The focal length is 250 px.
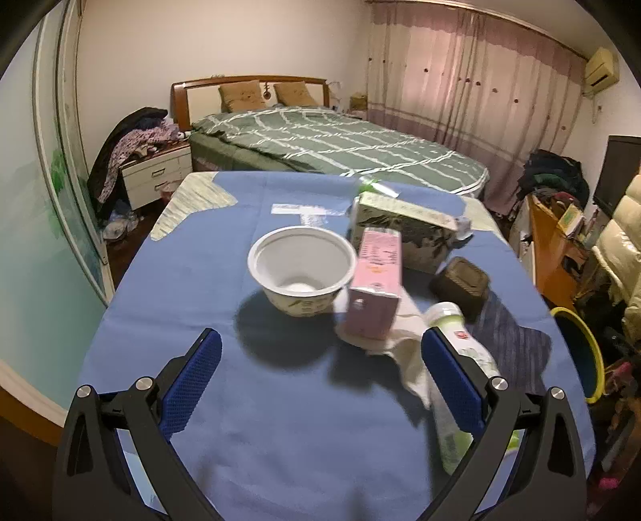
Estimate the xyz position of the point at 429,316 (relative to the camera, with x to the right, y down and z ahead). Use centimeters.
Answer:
(10.2, 4.8, 20.7)

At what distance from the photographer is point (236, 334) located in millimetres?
208

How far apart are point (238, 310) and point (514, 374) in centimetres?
30.4

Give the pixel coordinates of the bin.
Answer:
(581,353)

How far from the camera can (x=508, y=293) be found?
0.919 feet

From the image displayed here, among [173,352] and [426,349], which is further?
[173,352]

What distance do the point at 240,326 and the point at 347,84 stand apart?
368.3cm

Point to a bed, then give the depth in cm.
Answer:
[341,148], 135.3 cm

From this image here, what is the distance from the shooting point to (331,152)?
125.1cm

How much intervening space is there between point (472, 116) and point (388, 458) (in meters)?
3.240

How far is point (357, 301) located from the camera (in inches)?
7.00

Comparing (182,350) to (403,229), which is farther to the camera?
(403,229)

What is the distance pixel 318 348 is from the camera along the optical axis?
0.679ft

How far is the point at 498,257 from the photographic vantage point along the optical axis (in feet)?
1.125

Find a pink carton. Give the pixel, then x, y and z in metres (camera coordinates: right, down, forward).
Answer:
(377, 281), at (0.046, 0.013, 0.187)

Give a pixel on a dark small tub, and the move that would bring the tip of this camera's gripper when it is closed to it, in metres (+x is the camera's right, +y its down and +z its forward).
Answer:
(461, 285), offset (0.161, -0.011, 0.113)

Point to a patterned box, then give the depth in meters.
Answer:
[409, 233], 0.268 meters

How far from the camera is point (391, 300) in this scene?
0.572 feet

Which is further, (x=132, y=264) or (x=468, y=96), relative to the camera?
(x=468, y=96)

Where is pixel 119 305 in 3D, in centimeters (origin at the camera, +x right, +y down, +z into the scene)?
(-22.2, 4.6, 20.7)

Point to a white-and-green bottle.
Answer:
(461, 349)

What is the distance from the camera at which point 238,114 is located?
1.757m

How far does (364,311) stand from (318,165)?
3.245 feet
